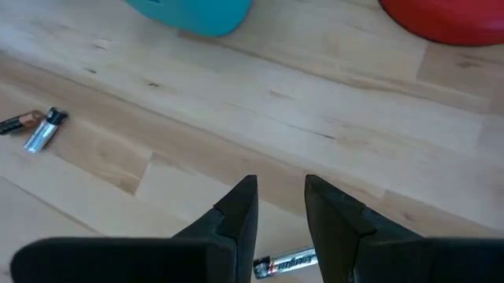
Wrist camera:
How far to go forward till I'm level with the blue bin at <209, 18>, in cm? No need to be exact. -> 12 centimetres
How far do I shift left or right to line up with the blue bin at <209, 18>, in cm? No need to be exact. -> left: 5 centimetres
Is the small battery at <25, 121> less than 63 centimetres from where the fingers end? (Y/N) -> Y
